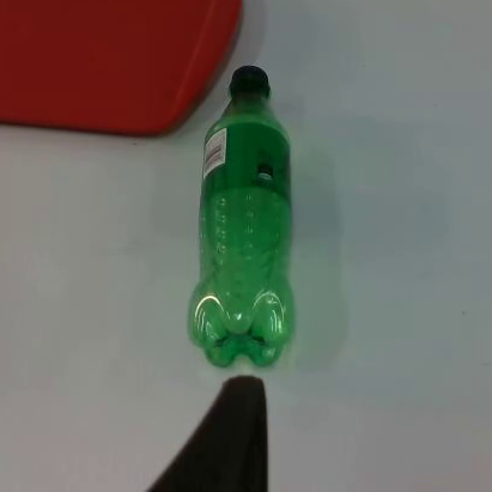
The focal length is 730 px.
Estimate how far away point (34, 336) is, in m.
0.456
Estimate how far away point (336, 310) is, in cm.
46.4
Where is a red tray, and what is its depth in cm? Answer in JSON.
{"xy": [85, 36], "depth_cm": 64.6}
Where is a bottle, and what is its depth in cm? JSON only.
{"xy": [242, 303], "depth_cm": 40.8}
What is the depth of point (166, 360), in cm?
44.4
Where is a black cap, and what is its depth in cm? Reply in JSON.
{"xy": [249, 79], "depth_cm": 54.6}
